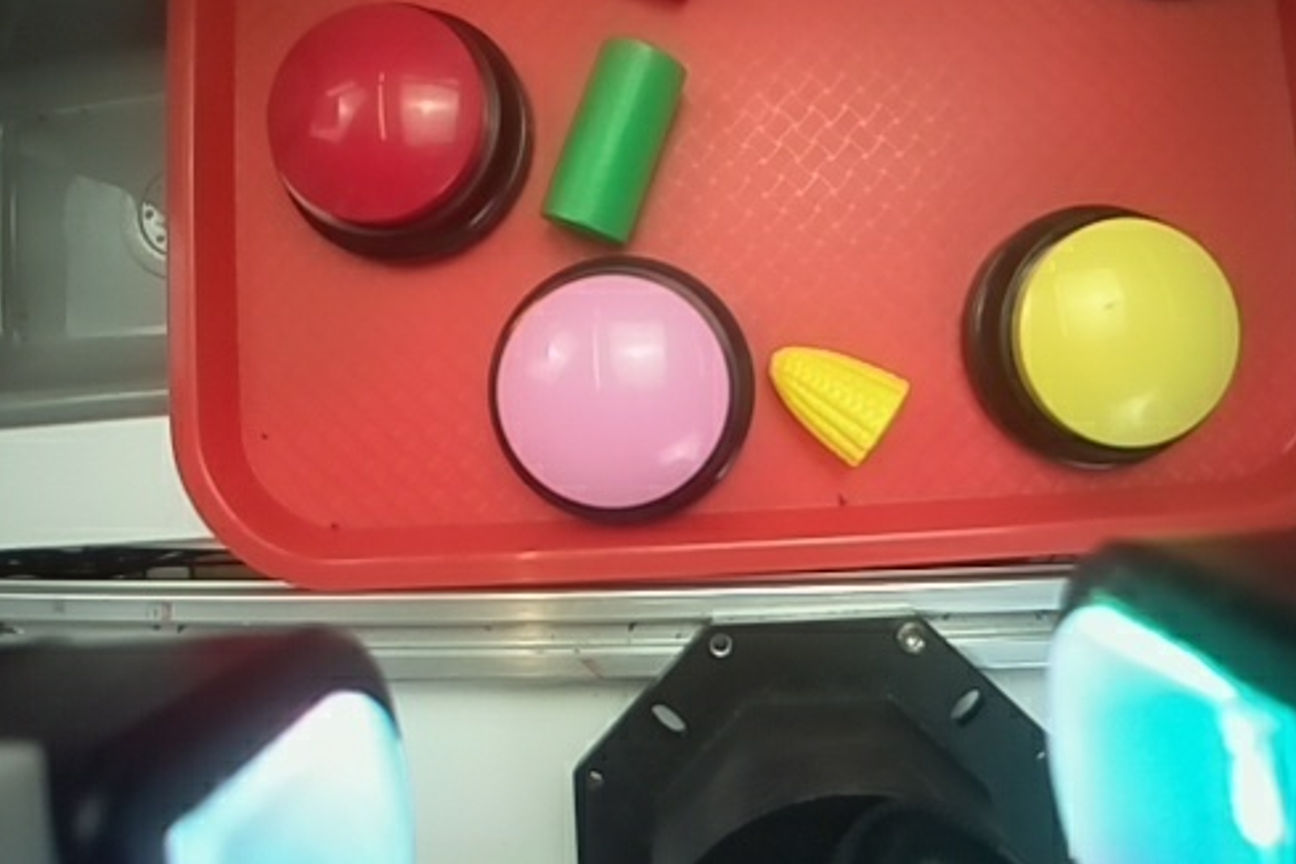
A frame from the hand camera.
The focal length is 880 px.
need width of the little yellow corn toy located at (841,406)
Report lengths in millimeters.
28 millimeters

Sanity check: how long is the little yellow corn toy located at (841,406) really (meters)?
0.046 meters

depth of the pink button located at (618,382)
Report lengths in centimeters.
27.2 centimeters

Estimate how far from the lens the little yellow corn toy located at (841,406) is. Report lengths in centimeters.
29.5 centimeters

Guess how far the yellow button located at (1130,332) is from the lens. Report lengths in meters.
0.278 meters

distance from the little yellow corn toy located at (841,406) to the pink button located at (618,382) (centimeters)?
7.6 centimeters

